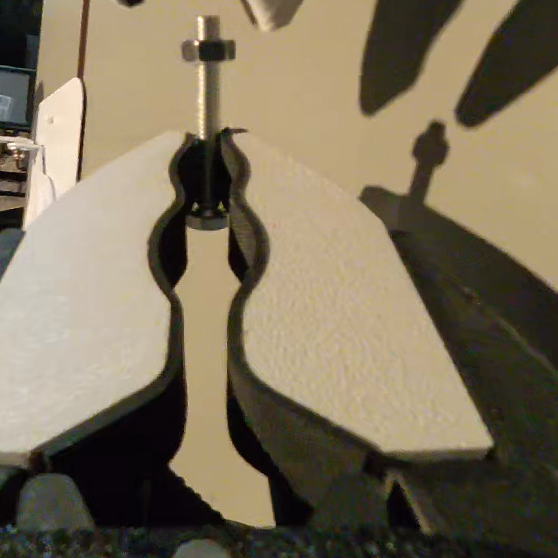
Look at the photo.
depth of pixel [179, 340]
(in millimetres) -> 78
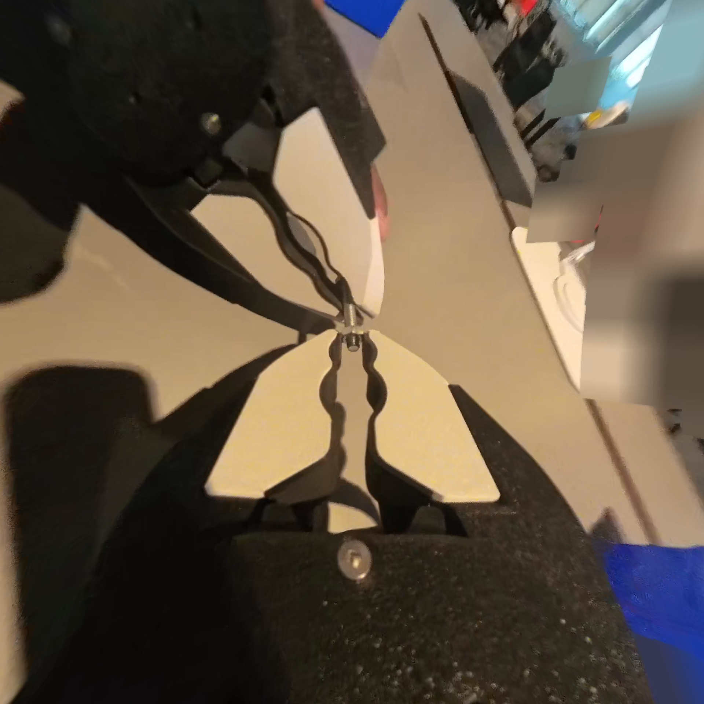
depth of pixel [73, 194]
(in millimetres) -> 148
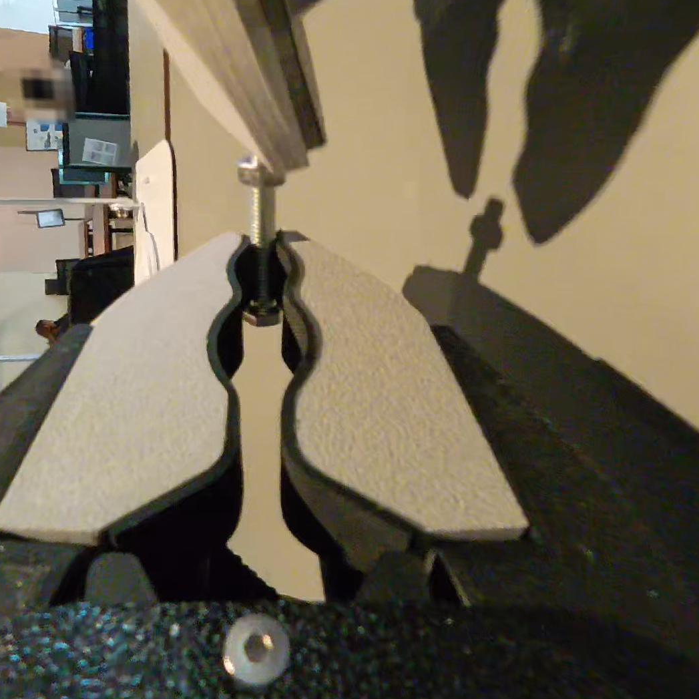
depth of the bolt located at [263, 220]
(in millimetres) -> 114
